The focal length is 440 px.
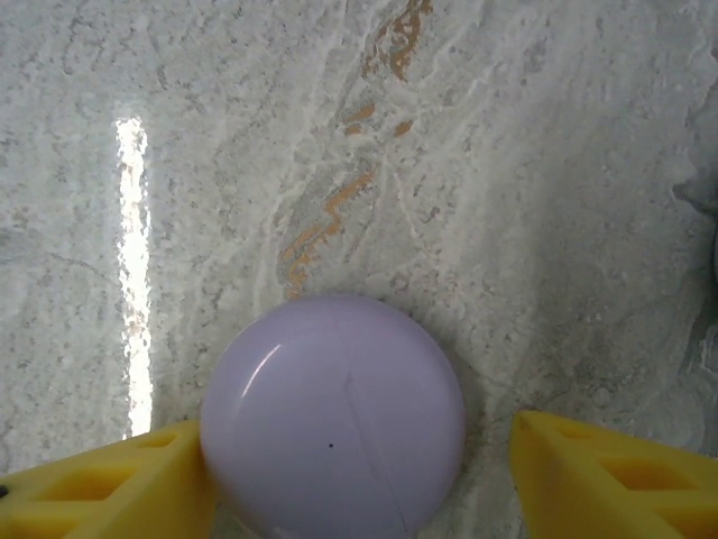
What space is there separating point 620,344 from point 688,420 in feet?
0.077

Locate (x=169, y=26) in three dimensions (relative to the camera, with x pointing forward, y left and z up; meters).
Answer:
(0.092, 0.041, 0.052)

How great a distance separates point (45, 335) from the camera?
0.093m

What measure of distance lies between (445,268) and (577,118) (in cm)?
4.4

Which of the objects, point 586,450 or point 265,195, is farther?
point 265,195

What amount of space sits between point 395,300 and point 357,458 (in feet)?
0.110

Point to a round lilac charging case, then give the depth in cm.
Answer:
[333,416], 7.7 cm

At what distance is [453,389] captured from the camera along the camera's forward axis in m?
0.082

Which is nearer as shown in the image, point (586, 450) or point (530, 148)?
point (586, 450)

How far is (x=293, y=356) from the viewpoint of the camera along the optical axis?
7.7 centimetres

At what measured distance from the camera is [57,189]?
0.093 meters

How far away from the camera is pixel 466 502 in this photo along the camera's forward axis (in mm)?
97

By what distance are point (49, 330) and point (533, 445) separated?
0.102 metres

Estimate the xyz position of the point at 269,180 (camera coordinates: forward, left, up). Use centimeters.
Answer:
(9.4, 1.9, 1.9)

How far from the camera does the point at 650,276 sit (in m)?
0.097

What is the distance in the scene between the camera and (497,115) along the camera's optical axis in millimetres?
95

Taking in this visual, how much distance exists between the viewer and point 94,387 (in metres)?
0.094
